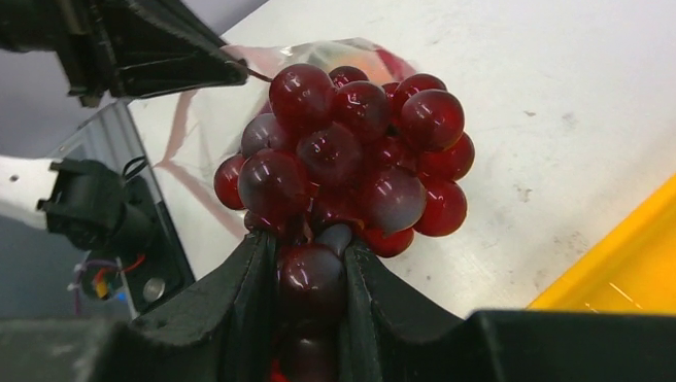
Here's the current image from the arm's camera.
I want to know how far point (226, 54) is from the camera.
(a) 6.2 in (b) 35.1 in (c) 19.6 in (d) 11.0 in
d
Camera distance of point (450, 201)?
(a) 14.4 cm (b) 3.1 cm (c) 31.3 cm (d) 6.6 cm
a
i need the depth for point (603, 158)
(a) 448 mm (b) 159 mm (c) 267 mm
a
